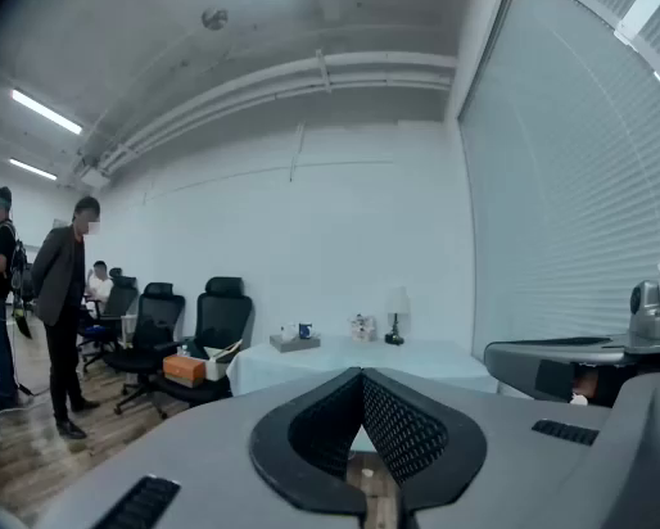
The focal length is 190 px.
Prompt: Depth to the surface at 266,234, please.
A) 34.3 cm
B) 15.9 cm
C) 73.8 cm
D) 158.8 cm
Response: D) 158.8 cm

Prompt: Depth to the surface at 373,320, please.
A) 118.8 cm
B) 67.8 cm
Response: A) 118.8 cm

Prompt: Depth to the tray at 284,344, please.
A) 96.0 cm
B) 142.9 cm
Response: A) 96.0 cm

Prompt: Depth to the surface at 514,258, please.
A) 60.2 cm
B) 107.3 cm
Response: A) 60.2 cm

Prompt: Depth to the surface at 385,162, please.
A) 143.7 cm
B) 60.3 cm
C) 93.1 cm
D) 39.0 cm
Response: A) 143.7 cm

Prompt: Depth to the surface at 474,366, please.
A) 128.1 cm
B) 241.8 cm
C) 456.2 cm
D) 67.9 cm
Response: D) 67.9 cm

